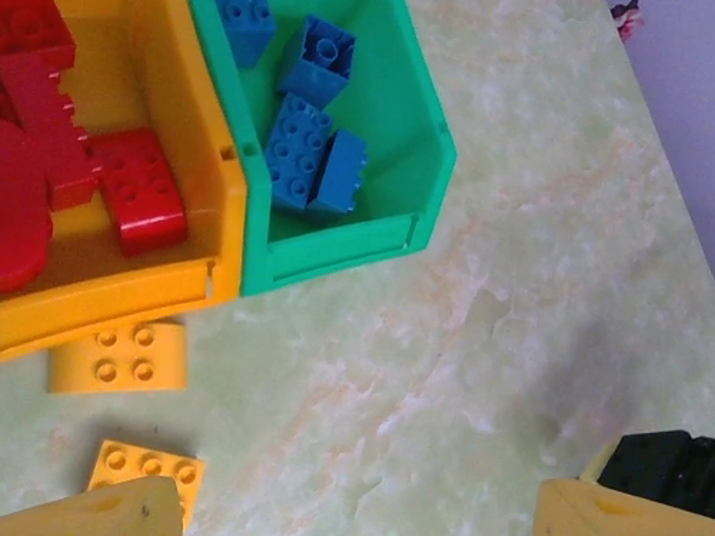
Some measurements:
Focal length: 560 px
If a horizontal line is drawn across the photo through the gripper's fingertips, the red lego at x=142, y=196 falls above it.
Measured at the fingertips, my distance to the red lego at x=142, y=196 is 8.6 inches.
